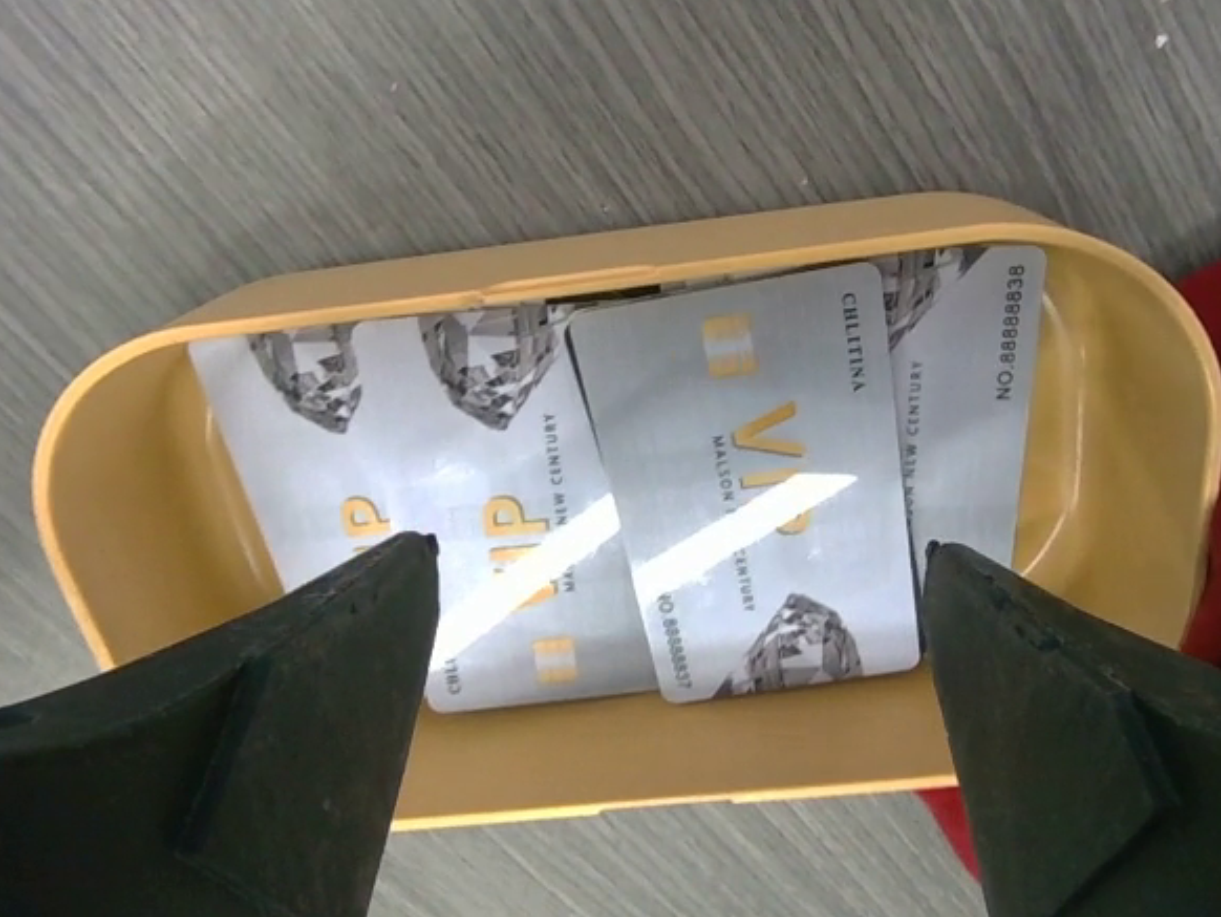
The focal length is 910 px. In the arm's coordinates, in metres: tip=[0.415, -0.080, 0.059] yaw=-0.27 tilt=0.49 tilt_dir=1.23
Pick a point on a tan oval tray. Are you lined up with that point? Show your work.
Tan oval tray: pixel (1104, 368)
Spot straight below the gripper: (674, 505)
Offset right in the image ≈ 0.075 m
Offset up in the image ≈ 0.028 m
Image right, in the arm's axes = (cos(yaw), sin(yaw)) = (cos(-0.27), sin(-0.27)) = (0.964, -0.267)
Image up, in the arm's axes = (-sin(yaw), cos(yaw)) = (0.267, 0.964)
Move = offset right × image right + offset up × image up = 0.075 × (0.964, -0.267) + 0.028 × (0.267, 0.964) = (0.080, 0.007) m
Goal = tip + move = (0.415, -0.080) + (0.080, 0.007) = (0.495, -0.073) m
Distance to move = √(0.080² + 0.007²) = 0.080 m
Lined up (within 0.02 m)? 0.080 ≥ 0.02, so no
